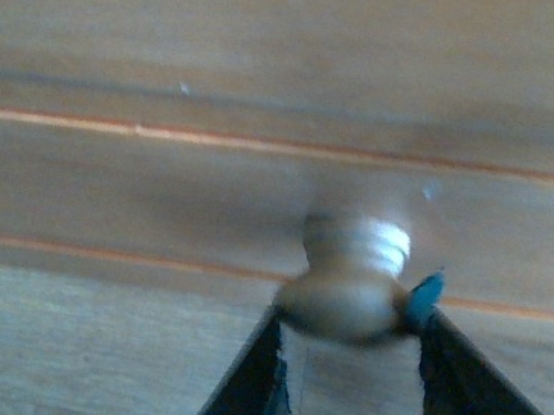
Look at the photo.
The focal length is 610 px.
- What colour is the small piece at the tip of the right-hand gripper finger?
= The small piece at the tip of the right-hand finger is blue.
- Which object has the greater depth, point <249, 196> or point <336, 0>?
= point <249, 196>
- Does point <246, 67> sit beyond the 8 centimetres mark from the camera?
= Nope
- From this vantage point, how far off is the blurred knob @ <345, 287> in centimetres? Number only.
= 8.5
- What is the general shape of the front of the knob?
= Rounded
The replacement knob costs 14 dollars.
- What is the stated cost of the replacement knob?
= The stated cost of the replacement knob is 14 dollars.
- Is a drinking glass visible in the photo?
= No, it is not.
